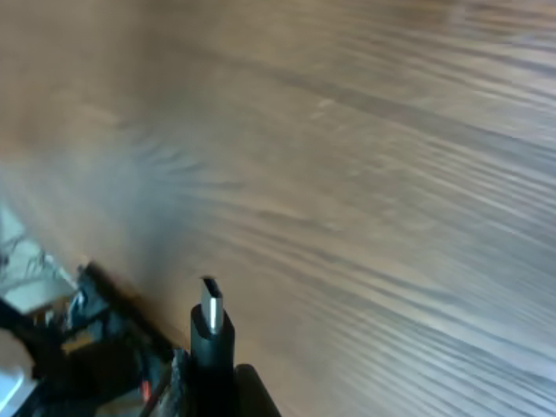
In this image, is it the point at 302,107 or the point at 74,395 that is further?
the point at 74,395

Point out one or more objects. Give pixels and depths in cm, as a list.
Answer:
- charger [210,325]: 8.7 cm

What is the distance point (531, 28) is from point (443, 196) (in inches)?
3.52

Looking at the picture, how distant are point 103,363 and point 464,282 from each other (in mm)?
339

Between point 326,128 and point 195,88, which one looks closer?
point 326,128

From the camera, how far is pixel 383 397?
321mm

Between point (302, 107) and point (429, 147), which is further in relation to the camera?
point (302, 107)

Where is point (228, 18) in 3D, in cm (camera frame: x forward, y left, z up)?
(35.7, 3.8, 14.3)

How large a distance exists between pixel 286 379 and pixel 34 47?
0.535 meters

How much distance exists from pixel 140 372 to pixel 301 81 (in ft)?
1.086

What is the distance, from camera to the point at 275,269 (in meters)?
0.369

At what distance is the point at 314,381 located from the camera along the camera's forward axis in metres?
0.361

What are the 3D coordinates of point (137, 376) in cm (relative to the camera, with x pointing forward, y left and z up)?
(46.8, 14.3, -17.0)

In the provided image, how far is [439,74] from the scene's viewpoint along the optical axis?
0.262 meters

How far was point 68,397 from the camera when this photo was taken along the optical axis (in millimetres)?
397

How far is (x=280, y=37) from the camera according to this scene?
327 mm

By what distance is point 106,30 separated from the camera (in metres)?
0.476

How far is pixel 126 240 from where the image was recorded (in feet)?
1.712
